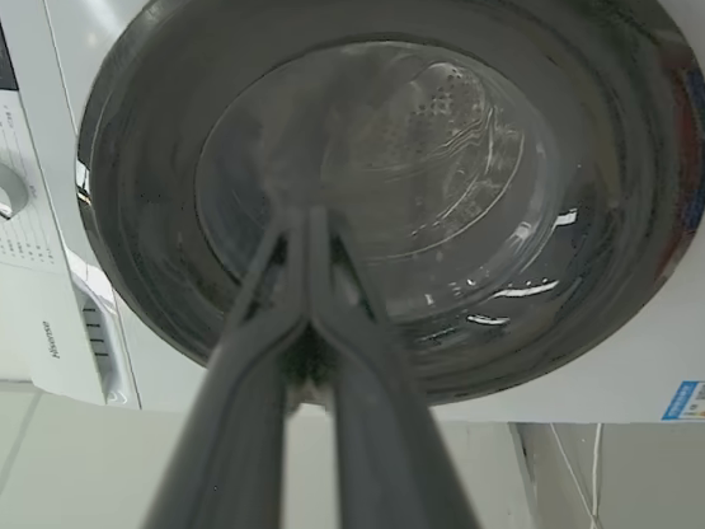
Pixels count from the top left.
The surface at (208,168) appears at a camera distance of 19.7 in.
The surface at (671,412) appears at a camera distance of 29.3 in.
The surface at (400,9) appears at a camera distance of 15.6 in.
